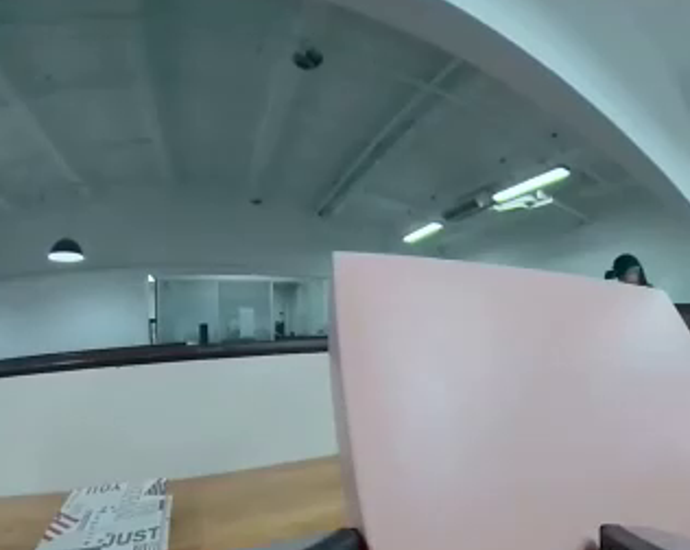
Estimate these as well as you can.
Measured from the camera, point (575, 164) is 3.5 metres away.
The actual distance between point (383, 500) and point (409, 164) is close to 5.0 metres.
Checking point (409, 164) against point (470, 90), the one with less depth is point (470, 90).
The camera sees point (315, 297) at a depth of 6.4 metres.
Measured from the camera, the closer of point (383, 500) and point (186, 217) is point (383, 500).
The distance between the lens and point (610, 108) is 1.3 metres.
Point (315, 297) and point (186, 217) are 2.6 metres apart.
